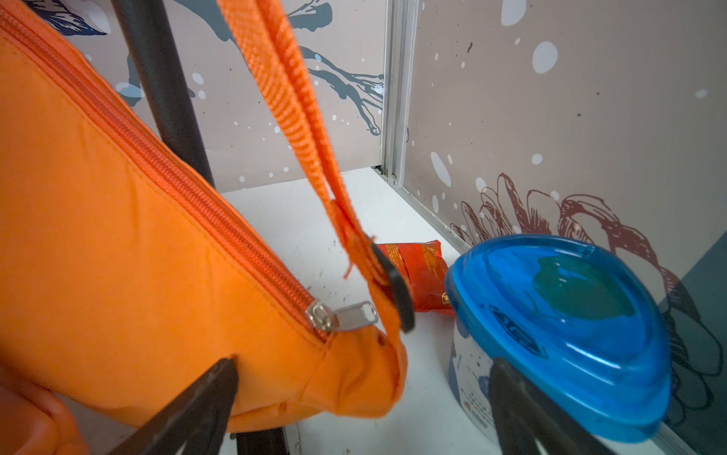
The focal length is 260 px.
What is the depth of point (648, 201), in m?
0.186
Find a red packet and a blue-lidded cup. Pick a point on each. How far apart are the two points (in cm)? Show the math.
Red packet: at (417, 259), depth ~ 26.9 cm
Blue-lidded cup: at (554, 307), depth ~ 14.3 cm
Gap across the image ~ 4.9 cm
Depth gap = 26.9 - 14.3 = 12.6 cm
Straight-line distance = sqrt(gap across the image**2 + depth gap**2) = sqrt(4.9**2 + 12.6**2) = 13.5 cm
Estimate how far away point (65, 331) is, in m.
0.129
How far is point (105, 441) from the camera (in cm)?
16.8
